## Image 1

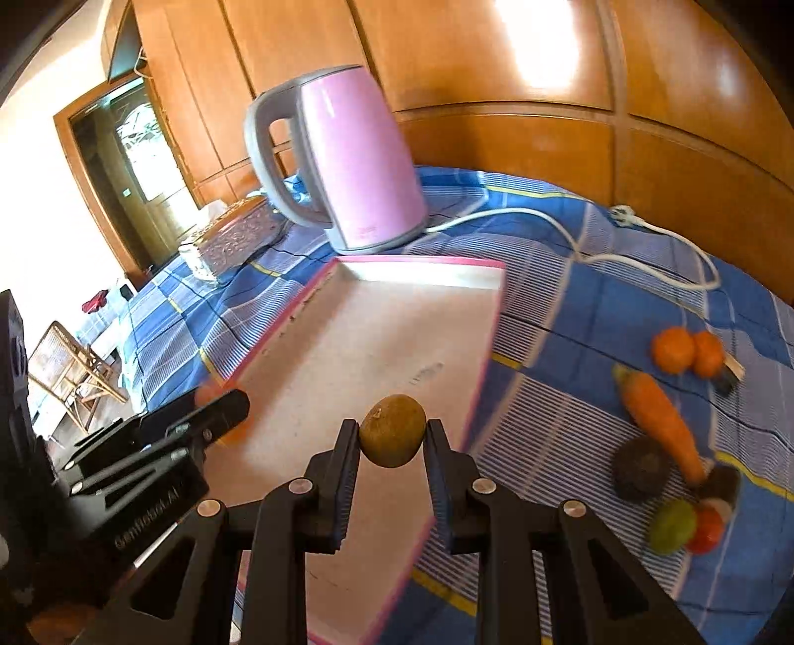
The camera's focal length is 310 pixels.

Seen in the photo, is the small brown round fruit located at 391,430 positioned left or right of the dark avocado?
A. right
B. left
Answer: B.
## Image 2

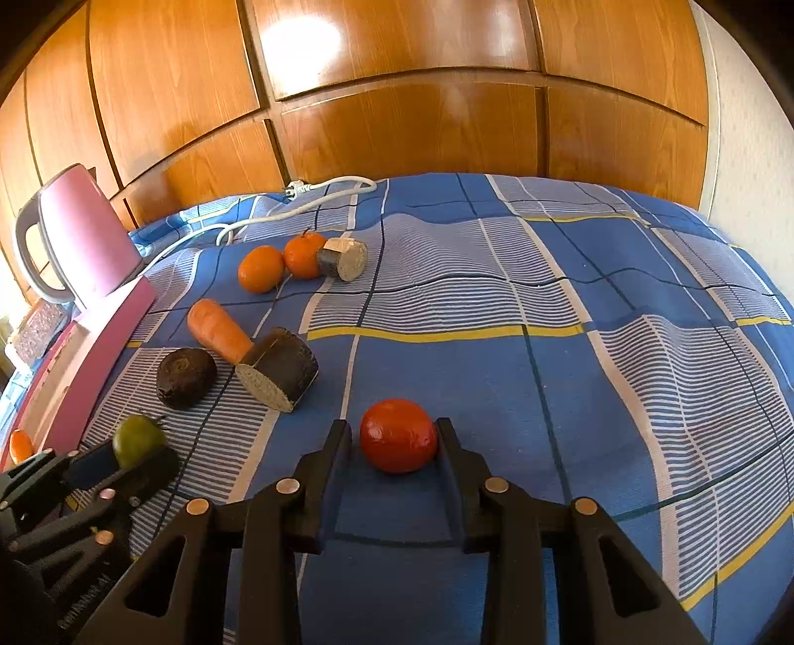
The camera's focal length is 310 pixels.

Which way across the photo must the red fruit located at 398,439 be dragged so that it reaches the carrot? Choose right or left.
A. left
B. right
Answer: A.
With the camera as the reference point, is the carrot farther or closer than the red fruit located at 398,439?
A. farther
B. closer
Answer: A.
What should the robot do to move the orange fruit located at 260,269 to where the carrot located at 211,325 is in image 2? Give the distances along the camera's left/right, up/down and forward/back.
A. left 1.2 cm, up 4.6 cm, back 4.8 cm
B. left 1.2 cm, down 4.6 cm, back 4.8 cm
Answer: B.
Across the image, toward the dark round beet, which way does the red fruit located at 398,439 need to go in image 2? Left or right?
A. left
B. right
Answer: A.
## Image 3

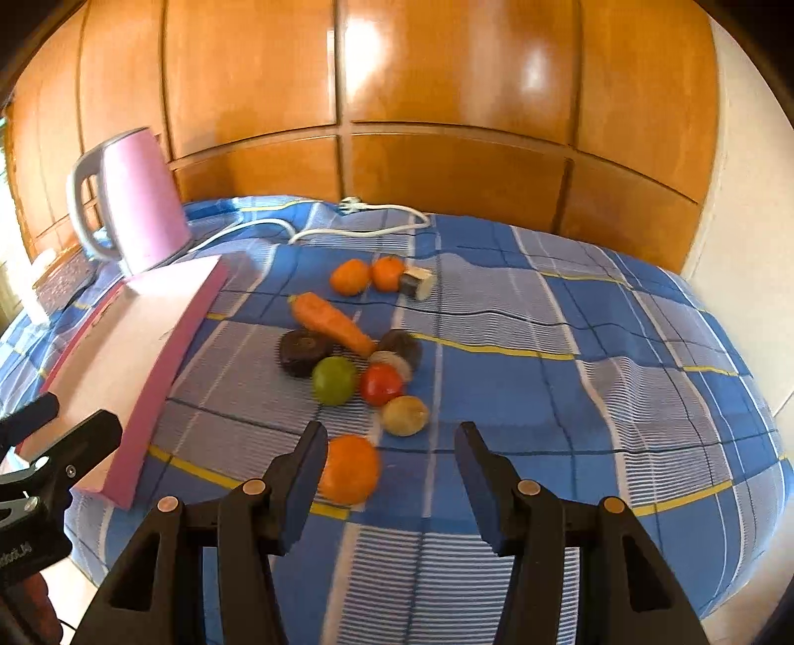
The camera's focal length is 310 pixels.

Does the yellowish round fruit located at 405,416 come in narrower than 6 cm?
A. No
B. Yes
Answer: B.
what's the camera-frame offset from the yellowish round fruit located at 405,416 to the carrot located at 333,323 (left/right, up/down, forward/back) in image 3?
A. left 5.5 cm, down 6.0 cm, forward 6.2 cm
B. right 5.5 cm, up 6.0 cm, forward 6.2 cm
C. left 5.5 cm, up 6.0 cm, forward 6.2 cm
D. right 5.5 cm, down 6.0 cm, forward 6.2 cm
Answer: C.
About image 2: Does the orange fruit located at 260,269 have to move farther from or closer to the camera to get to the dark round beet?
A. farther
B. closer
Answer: B.
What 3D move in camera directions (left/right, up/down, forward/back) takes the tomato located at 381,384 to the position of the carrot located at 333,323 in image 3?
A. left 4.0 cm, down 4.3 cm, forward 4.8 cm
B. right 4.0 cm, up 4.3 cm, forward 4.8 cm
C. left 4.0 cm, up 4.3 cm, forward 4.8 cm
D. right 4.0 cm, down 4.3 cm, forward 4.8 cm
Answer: C.
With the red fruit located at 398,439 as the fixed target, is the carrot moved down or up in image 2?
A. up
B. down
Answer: B.
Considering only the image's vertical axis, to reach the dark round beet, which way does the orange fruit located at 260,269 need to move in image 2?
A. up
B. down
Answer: B.
